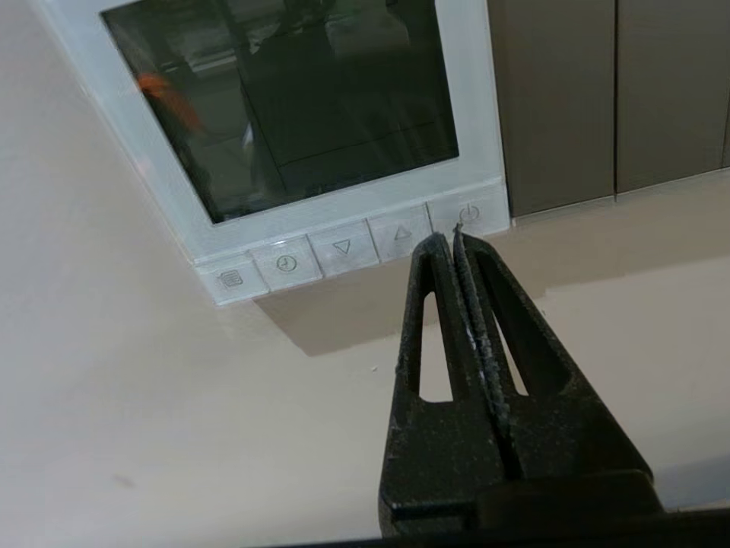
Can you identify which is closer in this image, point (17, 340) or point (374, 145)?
point (374, 145)

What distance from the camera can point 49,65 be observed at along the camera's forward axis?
116 millimetres

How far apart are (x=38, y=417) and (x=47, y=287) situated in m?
0.065

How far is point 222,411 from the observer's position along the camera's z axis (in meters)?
0.190

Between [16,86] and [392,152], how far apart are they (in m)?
0.090

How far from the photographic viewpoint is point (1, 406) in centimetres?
18.1

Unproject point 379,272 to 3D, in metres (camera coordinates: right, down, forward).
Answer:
(0.005, 0.000, 0.157)

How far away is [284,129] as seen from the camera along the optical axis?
111mm

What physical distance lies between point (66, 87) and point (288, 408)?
0.129m

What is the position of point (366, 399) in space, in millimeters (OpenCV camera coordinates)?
(1, 50, 193)

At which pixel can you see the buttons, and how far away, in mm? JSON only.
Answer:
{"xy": [344, 246], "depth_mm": 129}

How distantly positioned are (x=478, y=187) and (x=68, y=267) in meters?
0.121

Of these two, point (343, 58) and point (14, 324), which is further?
point (14, 324)

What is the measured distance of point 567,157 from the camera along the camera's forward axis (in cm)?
12.2

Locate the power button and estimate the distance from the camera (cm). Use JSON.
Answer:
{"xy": [470, 214], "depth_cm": 12.6}

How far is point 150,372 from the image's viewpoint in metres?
0.175

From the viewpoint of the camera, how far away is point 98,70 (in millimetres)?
99

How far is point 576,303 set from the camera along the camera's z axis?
0.173 meters

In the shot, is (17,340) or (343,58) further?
(17,340)
